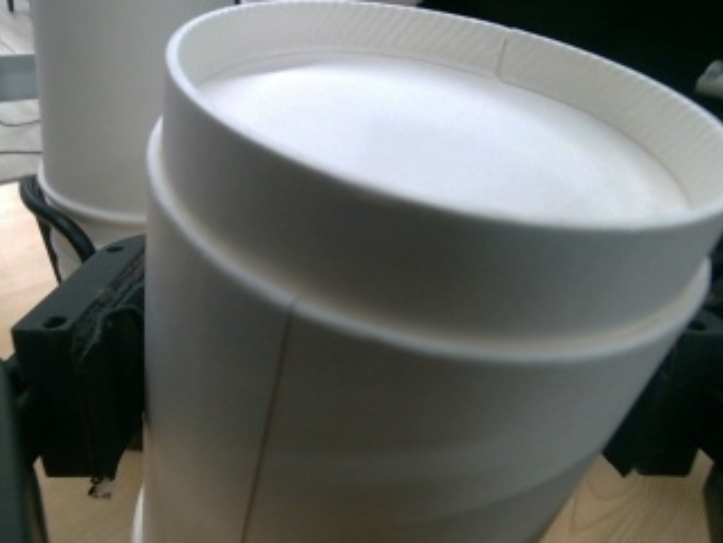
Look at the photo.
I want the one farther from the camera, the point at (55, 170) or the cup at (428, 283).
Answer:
the point at (55, 170)
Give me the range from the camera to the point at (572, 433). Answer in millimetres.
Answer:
62 mm
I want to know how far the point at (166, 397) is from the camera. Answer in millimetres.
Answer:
68 mm
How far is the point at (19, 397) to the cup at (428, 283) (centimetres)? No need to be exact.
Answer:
6 cm
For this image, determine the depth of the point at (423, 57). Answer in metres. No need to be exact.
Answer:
0.10 m
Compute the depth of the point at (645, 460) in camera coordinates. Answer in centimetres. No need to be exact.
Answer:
8 cm
